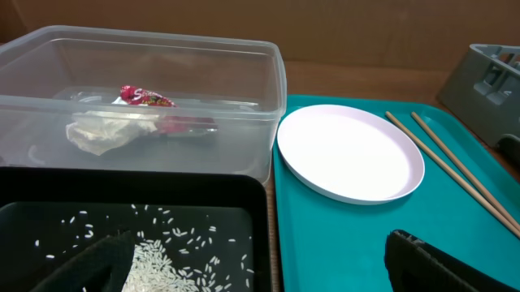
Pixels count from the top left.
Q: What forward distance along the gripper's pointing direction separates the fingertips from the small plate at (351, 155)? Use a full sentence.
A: Projected onto the approach axis, the distance from the fingertips to the small plate comes to 24.0 cm.
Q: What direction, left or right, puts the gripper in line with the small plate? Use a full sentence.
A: To center on the small plate, the arm must translate right.
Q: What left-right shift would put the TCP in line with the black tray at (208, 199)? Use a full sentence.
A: The horizontal offset in the image from the tool tip to the black tray is 5.3 cm to the left.
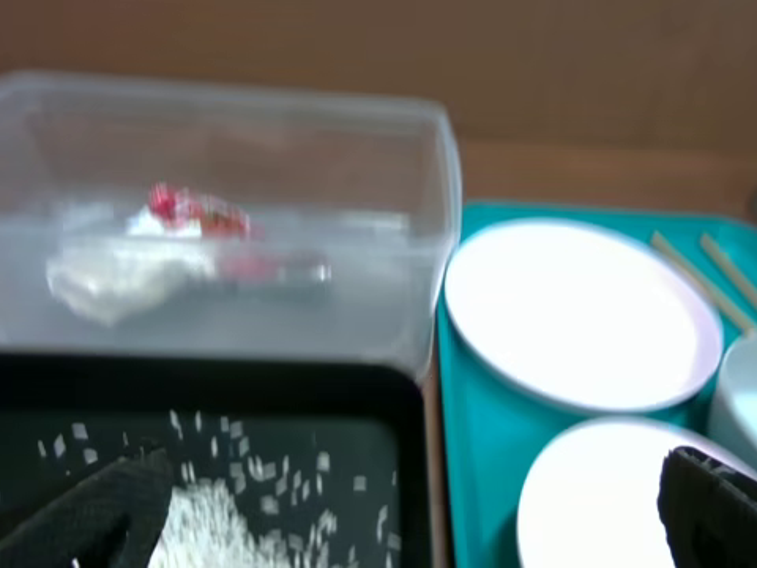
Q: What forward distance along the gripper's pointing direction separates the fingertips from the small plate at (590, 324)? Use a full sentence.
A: Projected onto the approach axis, the distance from the fingertips to the small plate at (590, 324) comes to 24.0 cm.
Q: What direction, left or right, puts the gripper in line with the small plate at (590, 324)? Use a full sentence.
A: To center on the small plate at (590, 324), the arm must translate right.
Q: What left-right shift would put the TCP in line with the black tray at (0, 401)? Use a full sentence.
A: The horizontal offset in the image from the tool tip to the black tray is 21.7 cm to the left.
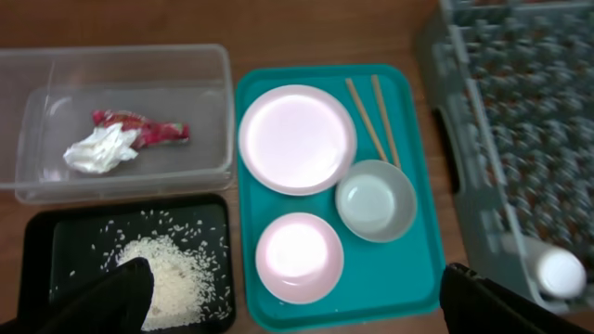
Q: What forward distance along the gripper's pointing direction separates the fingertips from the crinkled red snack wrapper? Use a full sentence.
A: Projected onto the approach axis, the distance from the fingertips to the crinkled red snack wrapper comes to 35.8 cm.
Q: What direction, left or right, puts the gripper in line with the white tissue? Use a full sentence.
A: To center on the white tissue, the arm must translate left.
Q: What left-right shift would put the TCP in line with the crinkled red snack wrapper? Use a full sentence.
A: The horizontal offset in the image from the tool tip to the crinkled red snack wrapper is 21.2 cm to the left.
